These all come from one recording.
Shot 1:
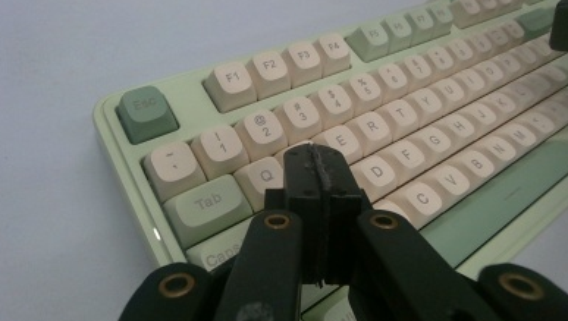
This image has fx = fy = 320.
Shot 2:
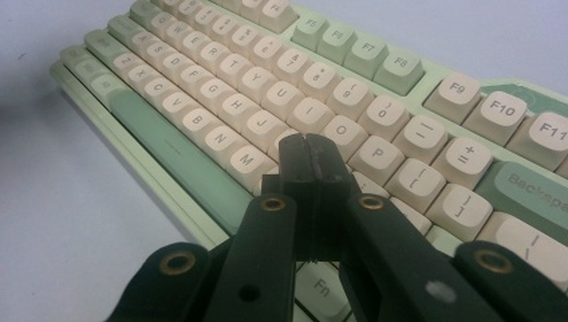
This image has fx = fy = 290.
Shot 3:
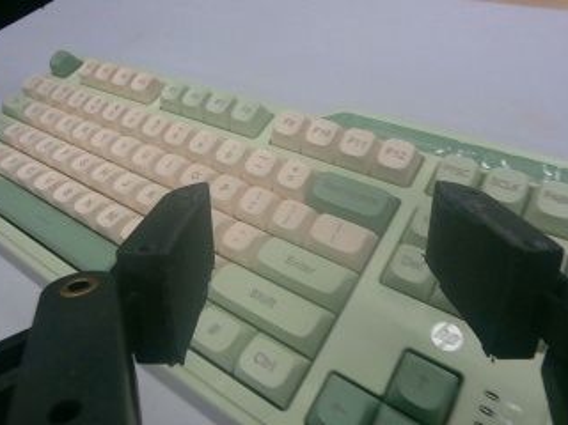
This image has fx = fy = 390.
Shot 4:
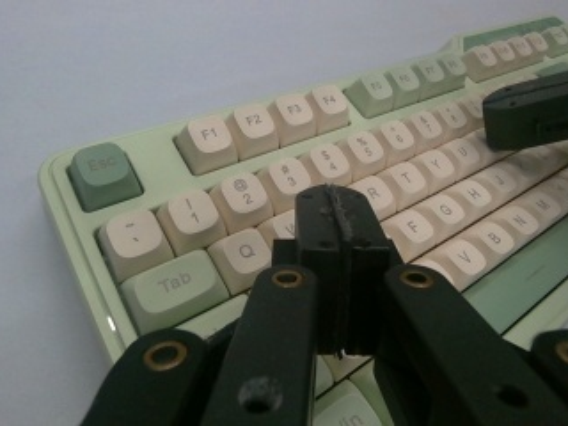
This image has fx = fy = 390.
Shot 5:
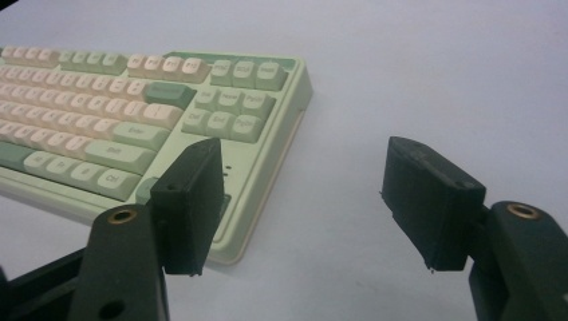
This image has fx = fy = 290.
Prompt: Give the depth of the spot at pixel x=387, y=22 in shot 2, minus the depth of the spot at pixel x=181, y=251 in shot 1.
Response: 112 millimetres

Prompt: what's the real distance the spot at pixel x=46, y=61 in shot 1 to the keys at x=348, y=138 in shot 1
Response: 170 millimetres

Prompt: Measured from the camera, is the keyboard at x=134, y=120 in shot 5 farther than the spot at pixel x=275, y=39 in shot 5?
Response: no

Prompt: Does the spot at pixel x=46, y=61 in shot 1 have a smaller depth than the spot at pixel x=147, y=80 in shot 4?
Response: yes

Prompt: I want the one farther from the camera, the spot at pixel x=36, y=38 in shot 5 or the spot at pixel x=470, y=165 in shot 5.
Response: the spot at pixel x=36, y=38 in shot 5

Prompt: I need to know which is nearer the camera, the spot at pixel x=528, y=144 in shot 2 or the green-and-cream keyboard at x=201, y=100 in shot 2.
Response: the spot at pixel x=528, y=144 in shot 2

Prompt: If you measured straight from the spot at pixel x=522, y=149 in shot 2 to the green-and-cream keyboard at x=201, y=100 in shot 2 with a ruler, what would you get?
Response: 149 millimetres

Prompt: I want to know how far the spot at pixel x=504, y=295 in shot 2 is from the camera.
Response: 49 millimetres

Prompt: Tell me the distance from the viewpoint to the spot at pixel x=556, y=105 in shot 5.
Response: 192 millimetres

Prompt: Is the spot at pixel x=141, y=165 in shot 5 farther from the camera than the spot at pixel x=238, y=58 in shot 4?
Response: no

